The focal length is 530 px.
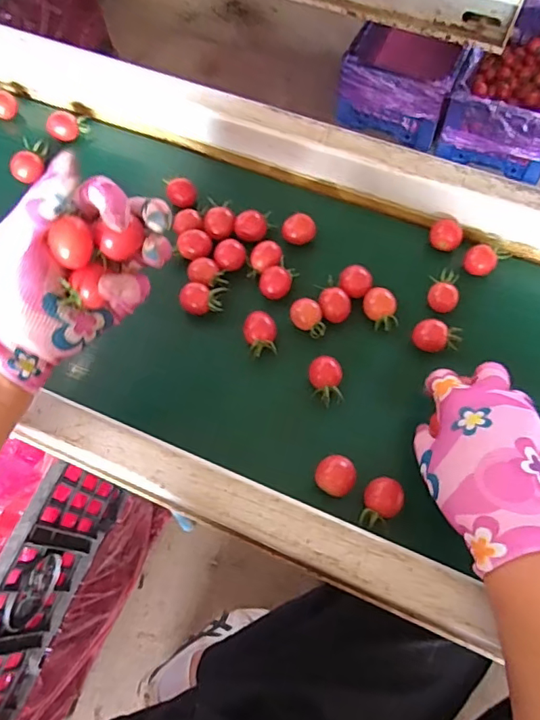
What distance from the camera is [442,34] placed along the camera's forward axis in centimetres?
102.4

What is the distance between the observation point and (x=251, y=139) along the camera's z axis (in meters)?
0.525

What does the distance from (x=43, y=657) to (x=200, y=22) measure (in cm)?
154.9

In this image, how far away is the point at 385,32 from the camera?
4.462ft

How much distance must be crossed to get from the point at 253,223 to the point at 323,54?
1104mm

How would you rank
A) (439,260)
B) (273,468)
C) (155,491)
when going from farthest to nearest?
(439,260)
(273,468)
(155,491)

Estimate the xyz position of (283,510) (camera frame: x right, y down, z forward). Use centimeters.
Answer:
(0.9, 10.1, 35.2)

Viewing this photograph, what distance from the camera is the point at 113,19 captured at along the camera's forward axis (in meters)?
1.439

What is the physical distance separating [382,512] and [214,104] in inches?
16.41

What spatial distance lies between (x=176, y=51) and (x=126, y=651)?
4.691 feet

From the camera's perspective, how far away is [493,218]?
48.0cm

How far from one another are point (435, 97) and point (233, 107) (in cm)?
77.2

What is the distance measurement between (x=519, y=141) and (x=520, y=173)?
0.304 ft

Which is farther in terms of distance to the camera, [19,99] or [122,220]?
[19,99]

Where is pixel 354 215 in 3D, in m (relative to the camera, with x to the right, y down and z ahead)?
(0.087, -0.149, 0.541)

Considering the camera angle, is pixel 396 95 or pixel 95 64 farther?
pixel 396 95

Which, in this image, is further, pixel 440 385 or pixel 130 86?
pixel 130 86

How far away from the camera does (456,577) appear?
13.08 inches

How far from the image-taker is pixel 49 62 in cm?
57.9

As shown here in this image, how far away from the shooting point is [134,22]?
1.444 m

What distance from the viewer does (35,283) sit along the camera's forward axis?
31.6 centimetres

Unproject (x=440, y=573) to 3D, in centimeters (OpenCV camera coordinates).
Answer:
(10.9, 13.7, 33.4)

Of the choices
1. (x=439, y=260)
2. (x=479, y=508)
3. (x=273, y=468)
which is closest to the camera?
(x=479, y=508)
